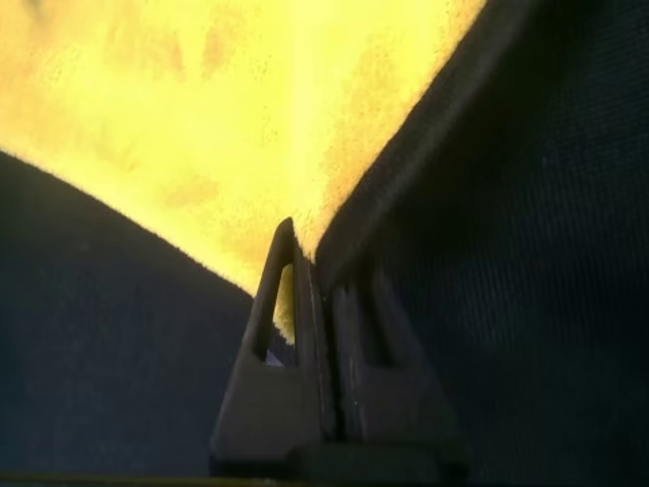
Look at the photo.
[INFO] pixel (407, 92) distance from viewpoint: 13 cm
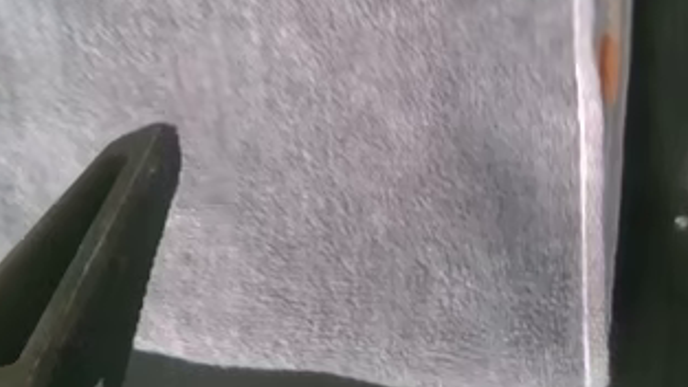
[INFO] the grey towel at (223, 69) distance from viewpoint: 21 cm
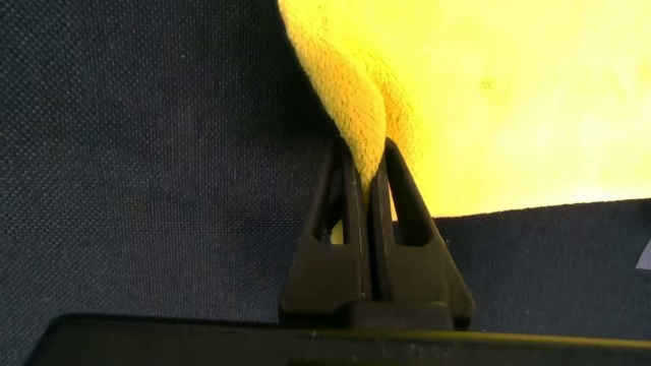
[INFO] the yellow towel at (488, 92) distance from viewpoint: 15 cm
